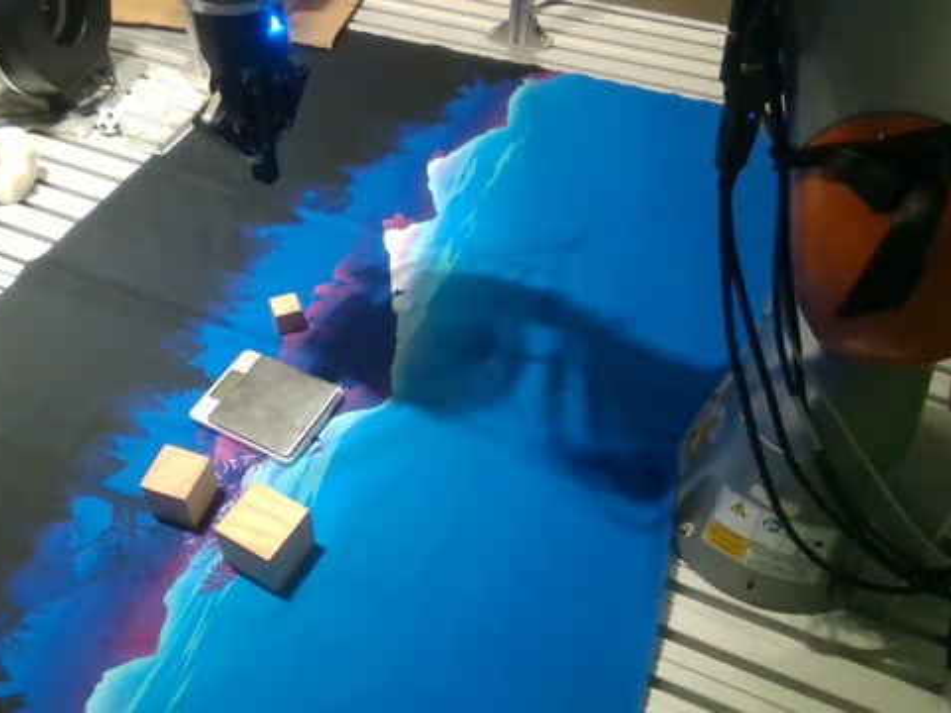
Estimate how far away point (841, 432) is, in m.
0.65
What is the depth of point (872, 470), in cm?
65.1
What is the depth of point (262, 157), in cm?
81.8
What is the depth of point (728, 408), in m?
0.71
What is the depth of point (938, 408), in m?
0.65
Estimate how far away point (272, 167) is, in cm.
83.8
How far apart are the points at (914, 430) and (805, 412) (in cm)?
7.3
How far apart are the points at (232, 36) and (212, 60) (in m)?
0.03
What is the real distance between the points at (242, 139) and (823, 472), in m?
0.53
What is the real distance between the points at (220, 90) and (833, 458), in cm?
54.9
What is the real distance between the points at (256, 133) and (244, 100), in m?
0.04
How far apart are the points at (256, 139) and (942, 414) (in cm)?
57.8
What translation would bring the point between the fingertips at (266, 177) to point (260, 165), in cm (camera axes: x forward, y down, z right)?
-2.6, -0.6, -0.2
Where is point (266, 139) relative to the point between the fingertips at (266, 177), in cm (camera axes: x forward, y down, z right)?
-4.2, -2.5, 0.5
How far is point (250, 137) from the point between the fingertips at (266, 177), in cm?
5.3
